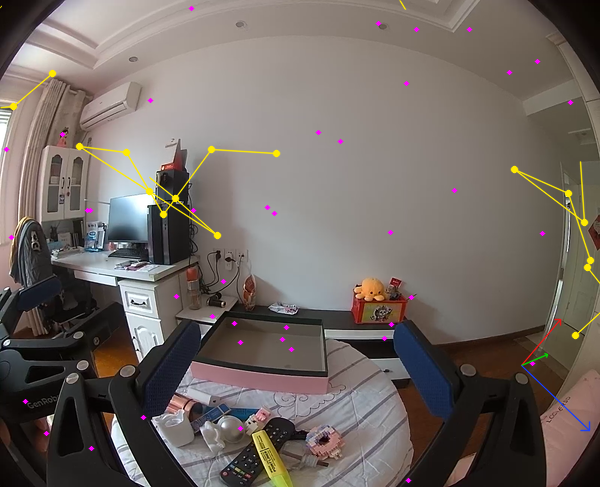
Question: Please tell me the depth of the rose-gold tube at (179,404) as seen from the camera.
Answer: Approximately 1.0 ft.

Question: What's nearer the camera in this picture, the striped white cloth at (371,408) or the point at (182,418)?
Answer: The point at (182,418).

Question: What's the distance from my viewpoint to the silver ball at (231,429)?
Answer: Approximately 0.9 ft.

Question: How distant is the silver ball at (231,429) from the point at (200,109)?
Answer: Approximately 6.2 ft.

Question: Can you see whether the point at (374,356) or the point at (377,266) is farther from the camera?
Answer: The point at (377,266).

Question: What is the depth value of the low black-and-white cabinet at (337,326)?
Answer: Approximately 4.3 ft.

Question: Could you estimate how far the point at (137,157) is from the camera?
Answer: Approximately 4.8 ft.

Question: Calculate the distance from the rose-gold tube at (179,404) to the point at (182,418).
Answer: Approximately 0.1 ft.

